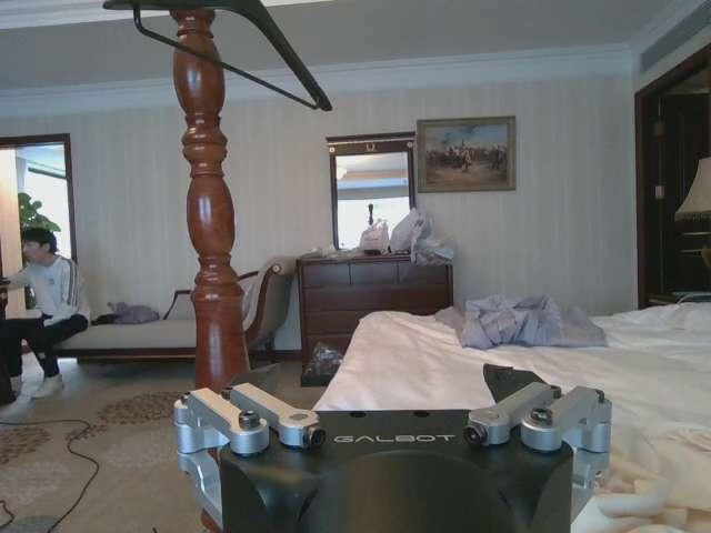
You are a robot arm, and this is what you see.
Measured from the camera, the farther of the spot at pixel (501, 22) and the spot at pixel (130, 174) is the spot at pixel (130, 174).
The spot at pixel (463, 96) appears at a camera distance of 3.7m.
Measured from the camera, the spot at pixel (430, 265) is 3.2m away.
